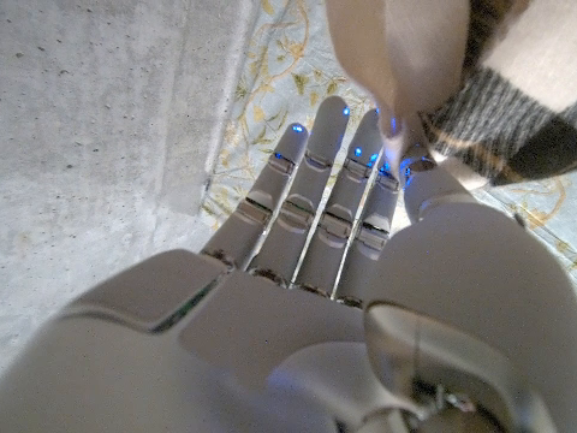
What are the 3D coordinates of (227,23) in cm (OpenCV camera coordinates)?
(-14.7, -45.5, 73.4)

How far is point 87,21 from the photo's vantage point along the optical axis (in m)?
0.526

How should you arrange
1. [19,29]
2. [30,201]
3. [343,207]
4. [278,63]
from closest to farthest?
[343,207] → [19,29] → [30,201] → [278,63]

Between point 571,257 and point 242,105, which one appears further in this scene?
point 242,105

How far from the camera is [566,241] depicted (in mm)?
493

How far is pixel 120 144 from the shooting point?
2.302 feet

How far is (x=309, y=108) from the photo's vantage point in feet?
2.383

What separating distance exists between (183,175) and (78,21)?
44.1 cm

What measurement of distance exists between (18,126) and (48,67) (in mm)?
106

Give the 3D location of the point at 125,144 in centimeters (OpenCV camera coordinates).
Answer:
(-37.6, -15.5, 71.1)

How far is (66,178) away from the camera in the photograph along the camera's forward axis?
2.125ft

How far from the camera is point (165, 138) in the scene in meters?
0.791

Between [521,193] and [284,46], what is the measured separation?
0.657m

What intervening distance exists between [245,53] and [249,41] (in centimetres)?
3.0

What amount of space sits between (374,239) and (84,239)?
0.858 metres

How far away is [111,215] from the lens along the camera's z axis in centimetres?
79.3

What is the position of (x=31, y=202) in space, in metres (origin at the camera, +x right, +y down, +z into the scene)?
(-0.499, -0.023, 0.622)

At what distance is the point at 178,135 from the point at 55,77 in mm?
294

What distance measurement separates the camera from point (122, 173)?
747mm

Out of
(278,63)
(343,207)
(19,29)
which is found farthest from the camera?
(278,63)

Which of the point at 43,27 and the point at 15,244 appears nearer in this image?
the point at 43,27

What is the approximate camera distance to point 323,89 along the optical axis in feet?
2.264
